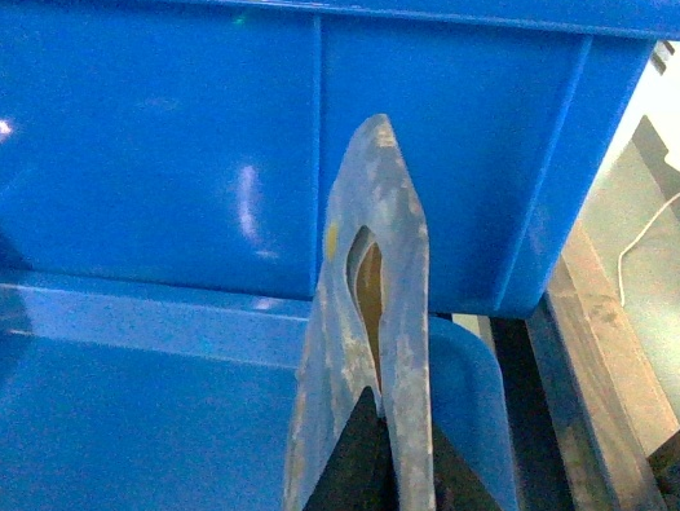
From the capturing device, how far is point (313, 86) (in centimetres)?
19.9

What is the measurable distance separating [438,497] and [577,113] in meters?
0.179

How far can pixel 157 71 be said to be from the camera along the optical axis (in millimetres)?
202

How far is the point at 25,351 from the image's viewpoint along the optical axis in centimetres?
27.0

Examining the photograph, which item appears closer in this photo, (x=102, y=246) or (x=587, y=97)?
(x=587, y=97)

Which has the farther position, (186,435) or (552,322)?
(552,322)

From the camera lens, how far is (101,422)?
0.240 m

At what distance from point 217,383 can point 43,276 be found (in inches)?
4.45

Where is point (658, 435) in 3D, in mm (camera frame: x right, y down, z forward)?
(163, 92, 257)

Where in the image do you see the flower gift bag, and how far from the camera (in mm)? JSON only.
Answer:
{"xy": [367, 337], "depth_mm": 102}

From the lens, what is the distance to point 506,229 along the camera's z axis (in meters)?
0.242

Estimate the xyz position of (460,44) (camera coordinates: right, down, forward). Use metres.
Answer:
(0.043, -0.075, 0.189)

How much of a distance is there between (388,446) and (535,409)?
22.8 centimetres

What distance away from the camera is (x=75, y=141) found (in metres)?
0.227

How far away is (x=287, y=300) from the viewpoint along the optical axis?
0.880ft

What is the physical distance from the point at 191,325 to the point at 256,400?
52mm

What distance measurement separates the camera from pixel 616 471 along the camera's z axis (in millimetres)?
222
